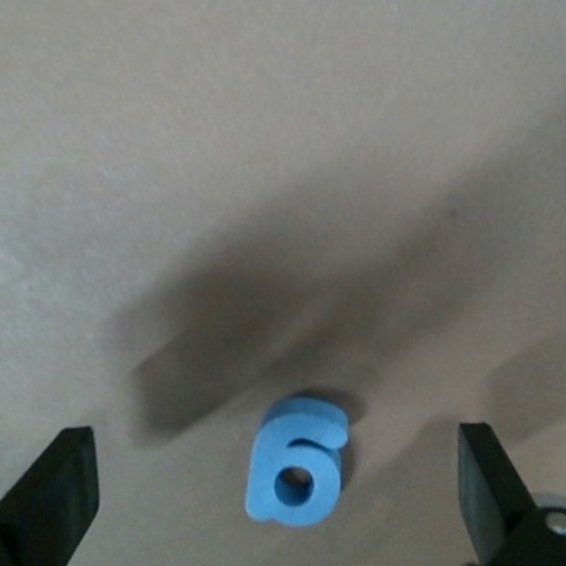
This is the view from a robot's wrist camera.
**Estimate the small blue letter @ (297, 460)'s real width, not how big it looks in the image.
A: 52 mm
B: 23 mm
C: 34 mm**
B

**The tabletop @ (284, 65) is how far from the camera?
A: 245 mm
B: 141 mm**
B

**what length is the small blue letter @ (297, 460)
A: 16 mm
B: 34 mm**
B

